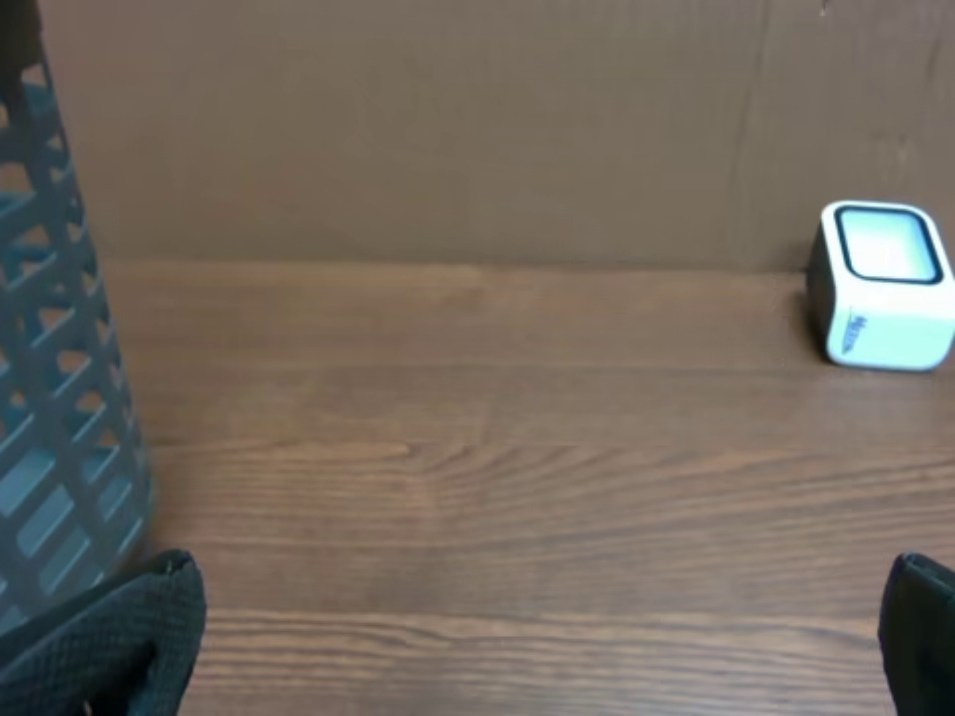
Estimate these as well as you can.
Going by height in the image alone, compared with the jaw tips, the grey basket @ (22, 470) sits higher.
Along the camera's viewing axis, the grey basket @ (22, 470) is 220 mm out.
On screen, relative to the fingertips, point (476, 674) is lower.
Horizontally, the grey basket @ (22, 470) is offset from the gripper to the left.
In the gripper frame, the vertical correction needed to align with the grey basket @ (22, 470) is 59 mm down.
